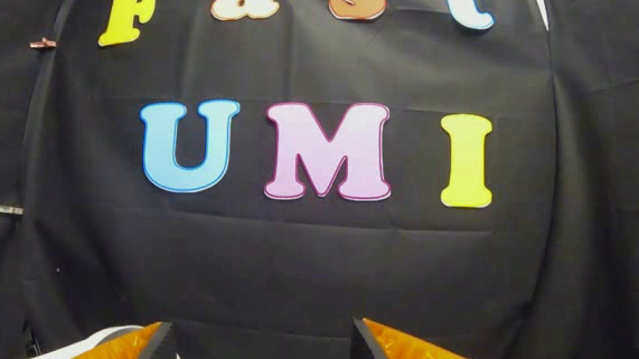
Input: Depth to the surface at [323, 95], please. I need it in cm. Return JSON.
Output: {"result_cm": 101.9}
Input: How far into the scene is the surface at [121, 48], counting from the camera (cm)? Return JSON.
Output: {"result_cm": 113.6}
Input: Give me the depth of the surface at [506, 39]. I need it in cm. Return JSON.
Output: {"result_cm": 100.3}
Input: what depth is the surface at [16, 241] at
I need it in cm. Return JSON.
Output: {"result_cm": 94.8}
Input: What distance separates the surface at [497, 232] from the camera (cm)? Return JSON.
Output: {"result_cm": 89.3}
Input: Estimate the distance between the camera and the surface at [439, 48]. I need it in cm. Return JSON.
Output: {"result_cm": 102.2}
